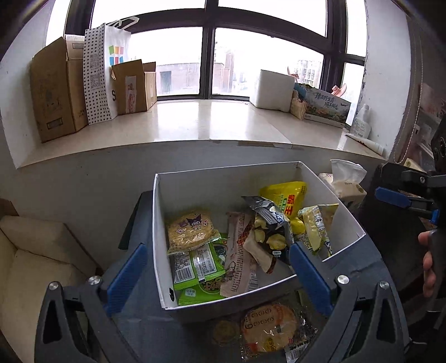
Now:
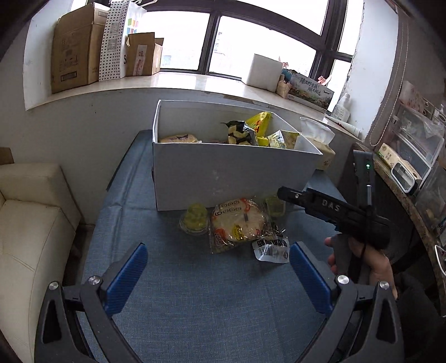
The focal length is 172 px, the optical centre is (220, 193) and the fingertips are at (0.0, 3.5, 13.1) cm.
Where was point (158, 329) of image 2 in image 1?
out of view
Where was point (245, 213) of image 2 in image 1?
[277, 324]
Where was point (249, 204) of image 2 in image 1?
[282, 310]
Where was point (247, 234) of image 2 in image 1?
[280, 343]
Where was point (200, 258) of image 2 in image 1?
out of view
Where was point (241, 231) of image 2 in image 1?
[274, 343]
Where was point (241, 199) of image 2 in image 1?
[273, 306]
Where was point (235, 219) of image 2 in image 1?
[267, 332]
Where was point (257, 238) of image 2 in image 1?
[289, 345]
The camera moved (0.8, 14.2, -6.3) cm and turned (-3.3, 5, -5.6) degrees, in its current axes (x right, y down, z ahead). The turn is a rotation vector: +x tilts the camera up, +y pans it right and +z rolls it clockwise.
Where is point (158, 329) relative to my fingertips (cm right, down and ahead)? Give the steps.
Same point in image 1: out of view, so can't triangulate
Depth by eye ≈ 13.8 cm
Right of the camera ≈ -6.9 cm
Down from the camera ≈ 15.2 cm
From the fingertips = (right, down, depth) - fingertips = (-6.9, 15.2, 13.8) - (0.0, 3.5, 13.1) = (-6.9, 11.7, 0.7) cm
If I closed now, would that point be between the fingertips? no
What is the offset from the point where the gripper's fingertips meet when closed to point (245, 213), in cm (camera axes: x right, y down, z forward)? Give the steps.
Same point in image 1: (277, 324)
Lens distortion: too large to triangulate
Depth by eye ≈ 25.2 cm
Right of the camera = (x - centre x) · depth / focal length = (245 - 220) · 25.2 / 172 = 3.7 cm
Down from the camera = (y - centre y) · depth / focal length = (213 - 193) · 25.2 / 172 = 2.9 cm
From the fingertips = (right, down, depth) - fingertips = (3.7, 2.9, 25.2) - (0.0, 3.5, 13.1) = (3.7, -0.6, 12.1) cm
If I closed now, would that point be between the fingertips? no
